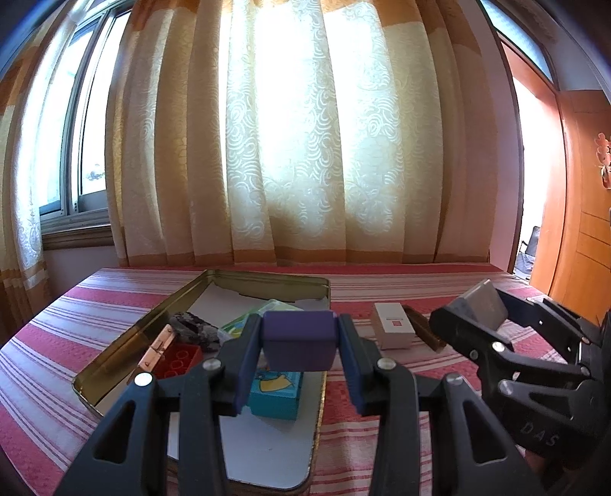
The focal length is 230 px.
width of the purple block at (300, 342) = 0.035 m
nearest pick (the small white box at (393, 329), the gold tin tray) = the gold tin tray
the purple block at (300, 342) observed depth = 0.105 m
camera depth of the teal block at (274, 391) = 0.156 m
